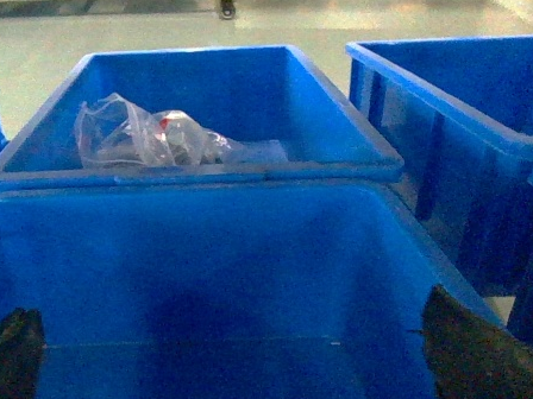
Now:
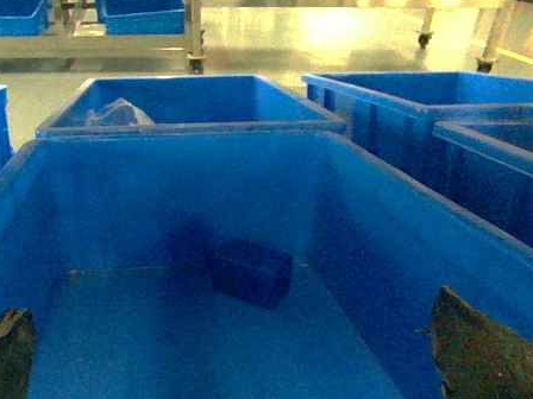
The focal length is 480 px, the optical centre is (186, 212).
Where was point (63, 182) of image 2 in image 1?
[18, 249]
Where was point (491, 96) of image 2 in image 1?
out of view
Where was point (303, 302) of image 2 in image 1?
out of view
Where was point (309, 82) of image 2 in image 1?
[355, 56]
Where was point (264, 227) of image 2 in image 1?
[284, 298]
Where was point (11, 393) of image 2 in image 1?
on the gripper
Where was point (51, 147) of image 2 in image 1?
out of view
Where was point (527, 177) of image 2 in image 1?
out of view
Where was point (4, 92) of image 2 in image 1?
out of view
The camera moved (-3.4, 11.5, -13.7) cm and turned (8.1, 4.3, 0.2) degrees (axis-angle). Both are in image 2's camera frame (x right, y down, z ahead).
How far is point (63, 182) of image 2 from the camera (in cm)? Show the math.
In image 1: (18, 249)
Lens distortion: small
Corrected for the turn = (18, 249) rotated by (-8.1, -4.3, -0.2) degrees = (-28, 321)
Shift in y = 321 - 182 = 139 px
Pixels from centre = 321 - 212 = 109 px
Depth = (focal length · move down - pixels from centre · move ahead) / shift = (480 · 11.5 - 109 · (-13.7)) / 139 = (5520 - (-1493.3)) / 139 = 7013.3 / 139 = 50.5 cm
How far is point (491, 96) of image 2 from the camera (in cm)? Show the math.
In image 1: out of view, so can't triangulate
Estimated depth ≈ 88.7 cm
